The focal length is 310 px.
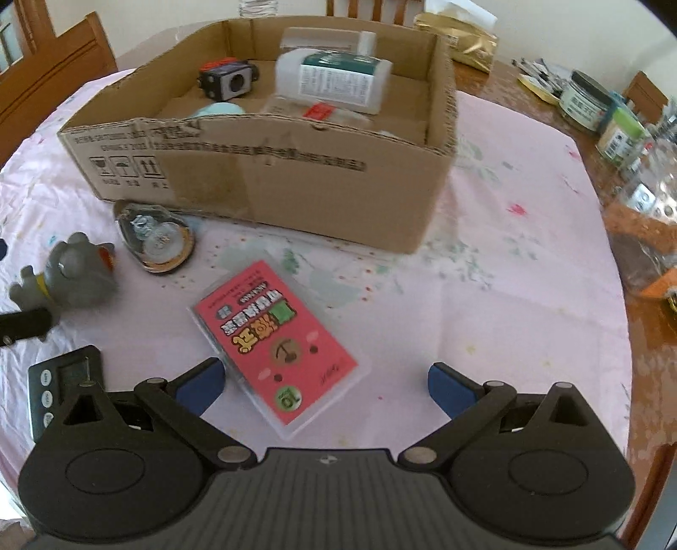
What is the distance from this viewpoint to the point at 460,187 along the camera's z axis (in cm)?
21.0

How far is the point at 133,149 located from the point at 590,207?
36.7cm

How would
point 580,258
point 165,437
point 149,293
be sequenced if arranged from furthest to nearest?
point 580,258 → point 149,293 → point 165,437

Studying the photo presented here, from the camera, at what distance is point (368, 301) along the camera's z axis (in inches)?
6.56

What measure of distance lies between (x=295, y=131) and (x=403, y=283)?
99 millimetres

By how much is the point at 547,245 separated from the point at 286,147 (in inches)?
7.56

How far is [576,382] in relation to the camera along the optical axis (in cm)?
14.4

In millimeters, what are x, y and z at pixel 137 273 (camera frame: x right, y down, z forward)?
(-121, -11, 171)

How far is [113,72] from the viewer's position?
1.156 feet

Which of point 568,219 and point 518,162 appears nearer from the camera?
point 568,219

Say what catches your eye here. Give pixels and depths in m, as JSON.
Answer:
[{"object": "cardboard box", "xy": [271, 186], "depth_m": 0.150}, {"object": "grey toy animal", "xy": [70, 271], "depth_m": 0.127}, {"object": "red card box", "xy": [275, 339], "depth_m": 0.147}]

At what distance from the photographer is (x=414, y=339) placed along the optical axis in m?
0.158

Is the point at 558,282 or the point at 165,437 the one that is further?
the point at 558,282

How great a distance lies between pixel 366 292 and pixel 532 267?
0.118 meters

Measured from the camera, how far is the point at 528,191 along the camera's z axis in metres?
0.215

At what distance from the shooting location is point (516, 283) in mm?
174

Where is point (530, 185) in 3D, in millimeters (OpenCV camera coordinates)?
(171, -90, 219)

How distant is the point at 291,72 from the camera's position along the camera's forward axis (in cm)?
19.2
